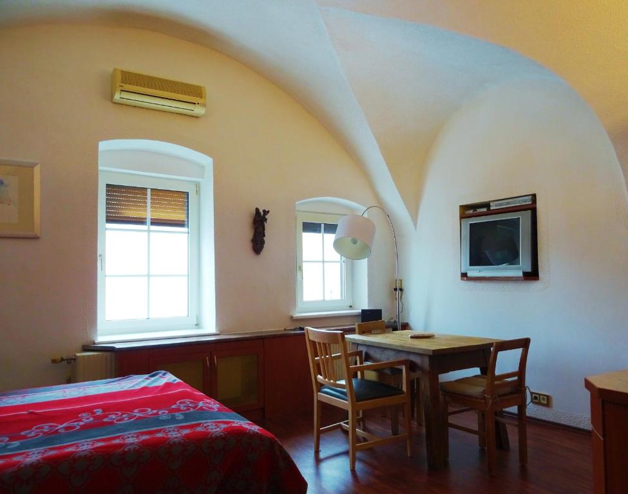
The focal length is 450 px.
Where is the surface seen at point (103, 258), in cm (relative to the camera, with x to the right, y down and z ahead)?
(-175, 10, 377)

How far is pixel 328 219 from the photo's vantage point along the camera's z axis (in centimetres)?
504

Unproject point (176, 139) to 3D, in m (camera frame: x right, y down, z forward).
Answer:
(-1.20, -0.94, 3.94)

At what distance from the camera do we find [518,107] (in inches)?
158

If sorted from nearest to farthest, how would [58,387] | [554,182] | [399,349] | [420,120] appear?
[58,387], [399,349], [554,182], [420,120]

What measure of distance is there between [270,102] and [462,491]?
3674 millimetres

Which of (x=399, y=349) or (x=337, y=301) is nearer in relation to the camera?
(x=399, y=349)

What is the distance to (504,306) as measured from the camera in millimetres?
4078

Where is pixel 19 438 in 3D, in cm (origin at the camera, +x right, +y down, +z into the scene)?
(-101, 66, 156)

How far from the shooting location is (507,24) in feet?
9.47

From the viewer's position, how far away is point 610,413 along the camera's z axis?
159 cm

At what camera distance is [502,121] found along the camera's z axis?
4.15 meters

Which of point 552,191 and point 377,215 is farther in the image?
point 377,215

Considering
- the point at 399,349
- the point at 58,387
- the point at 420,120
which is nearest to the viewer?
the point at 58,387

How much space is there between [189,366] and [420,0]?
314 cm

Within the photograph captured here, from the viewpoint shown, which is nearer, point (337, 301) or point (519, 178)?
point (519, 178)

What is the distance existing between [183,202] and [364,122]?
188 centimetres

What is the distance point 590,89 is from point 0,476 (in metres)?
3.62

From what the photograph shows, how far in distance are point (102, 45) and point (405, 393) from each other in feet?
11.7

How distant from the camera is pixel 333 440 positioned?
3.45 meters

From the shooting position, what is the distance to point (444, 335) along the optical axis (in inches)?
146

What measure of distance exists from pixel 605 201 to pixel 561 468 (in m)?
1.95

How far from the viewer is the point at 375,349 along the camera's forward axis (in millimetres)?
3482
